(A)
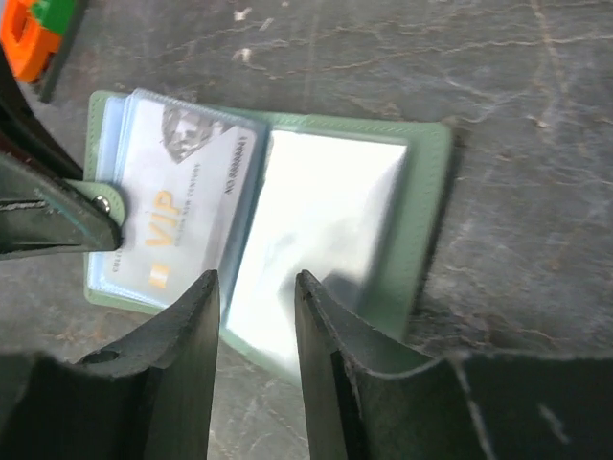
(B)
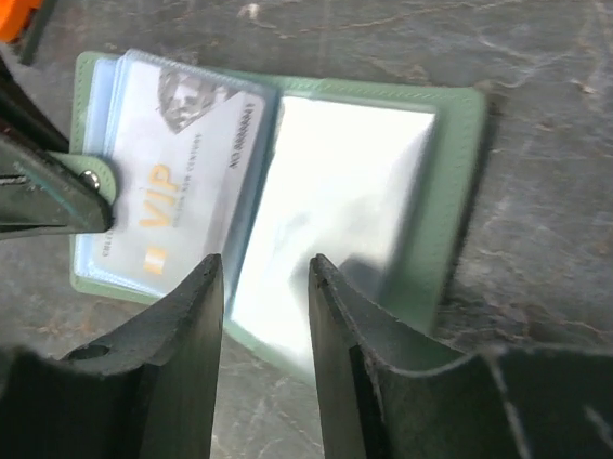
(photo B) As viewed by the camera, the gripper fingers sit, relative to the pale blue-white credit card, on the right.
